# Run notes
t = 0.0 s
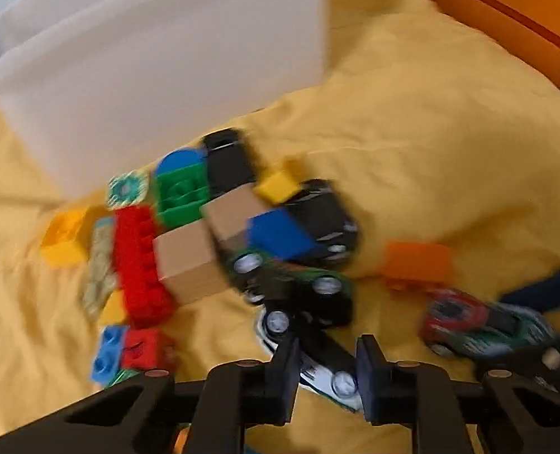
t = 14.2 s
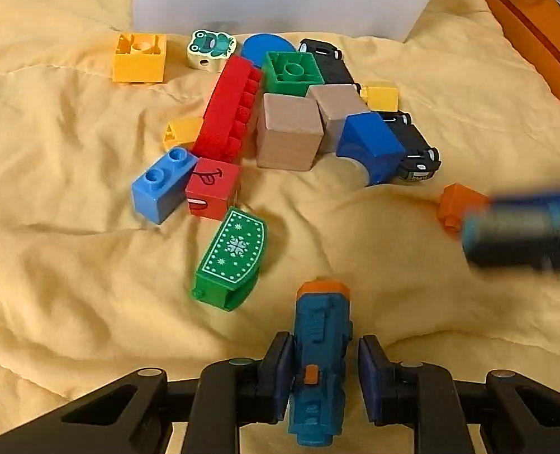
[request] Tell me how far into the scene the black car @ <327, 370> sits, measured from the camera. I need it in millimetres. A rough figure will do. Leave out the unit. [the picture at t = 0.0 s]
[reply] 148
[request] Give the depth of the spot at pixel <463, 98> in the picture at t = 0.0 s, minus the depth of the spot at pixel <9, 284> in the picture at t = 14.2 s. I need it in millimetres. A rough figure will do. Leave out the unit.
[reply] 143
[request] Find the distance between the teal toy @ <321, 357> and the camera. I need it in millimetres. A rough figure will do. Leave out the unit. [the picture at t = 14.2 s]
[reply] 134
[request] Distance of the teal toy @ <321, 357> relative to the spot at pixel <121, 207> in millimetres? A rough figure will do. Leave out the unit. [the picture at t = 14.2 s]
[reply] 113
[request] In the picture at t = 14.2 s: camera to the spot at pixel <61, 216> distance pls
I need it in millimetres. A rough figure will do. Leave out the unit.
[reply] 174
